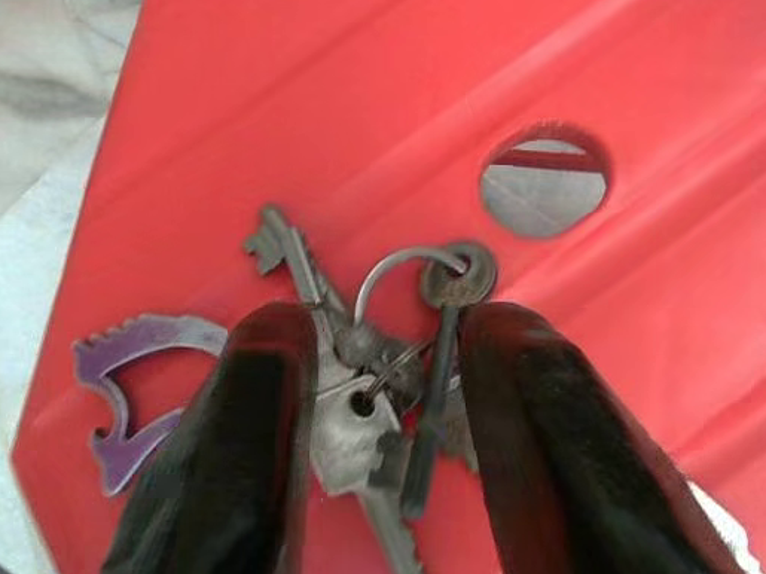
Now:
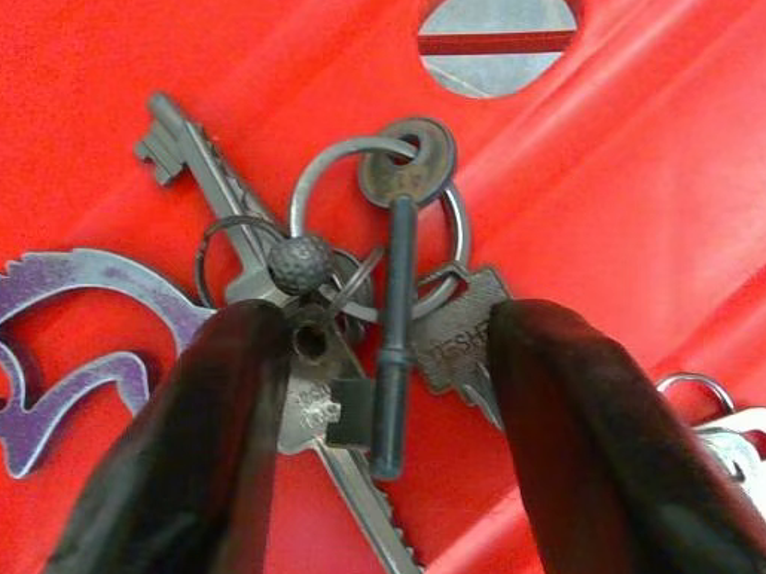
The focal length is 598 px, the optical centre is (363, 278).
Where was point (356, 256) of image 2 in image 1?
[408, 343]
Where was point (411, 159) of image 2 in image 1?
[461, 274]
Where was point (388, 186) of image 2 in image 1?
[442, 292]
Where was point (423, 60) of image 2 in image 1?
[481, 203]
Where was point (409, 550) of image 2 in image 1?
out of view
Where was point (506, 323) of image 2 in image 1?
on the gripper
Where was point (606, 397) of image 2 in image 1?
on the gripper
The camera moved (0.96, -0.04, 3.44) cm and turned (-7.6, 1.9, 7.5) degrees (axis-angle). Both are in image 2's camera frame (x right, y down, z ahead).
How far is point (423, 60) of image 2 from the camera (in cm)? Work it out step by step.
In image 1: (481, 203)
Lens distortion: small
Corrected for the turn = (481, 203) rotated by (7.6, -1.9, -7.5) degrees = (447, 107)
Disparity in y = 107 - 60 = 47 px
Pixels from centre = 107 - 278 = -171 px
Depth = (focal length × move down - pixels from centre × move ahead) / disparity = (598 × (-0.04) - (-171) × 3.44) / 47 = (-23.92 - (-588.24)) / 47 = 564.32 / 47 = 12.0 cm
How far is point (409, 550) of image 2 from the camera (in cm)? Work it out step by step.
In image 1: out of view, so can't triangulate
Depth by eye ≈ 10.5 cm
